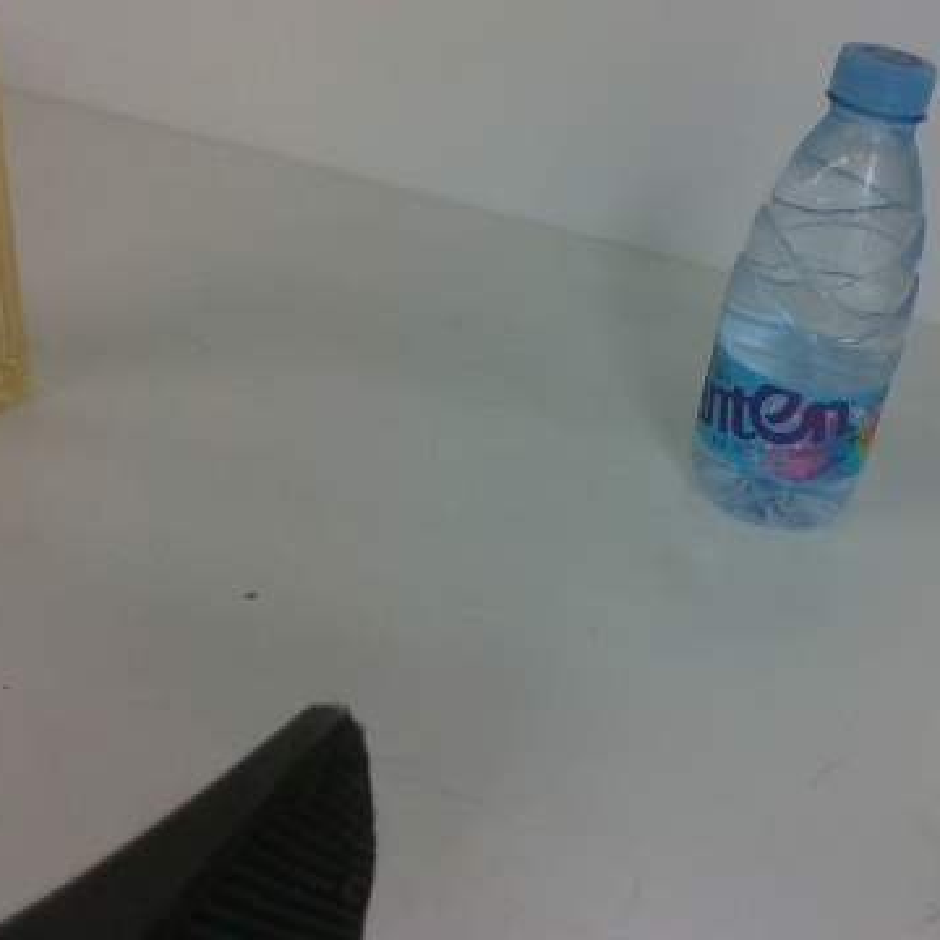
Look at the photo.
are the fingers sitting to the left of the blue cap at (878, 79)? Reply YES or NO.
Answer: YES
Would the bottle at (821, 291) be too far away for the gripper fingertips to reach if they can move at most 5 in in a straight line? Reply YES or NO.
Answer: YES
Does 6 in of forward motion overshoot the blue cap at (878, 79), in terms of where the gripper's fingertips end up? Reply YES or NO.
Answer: NO
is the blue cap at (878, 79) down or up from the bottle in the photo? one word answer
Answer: Up
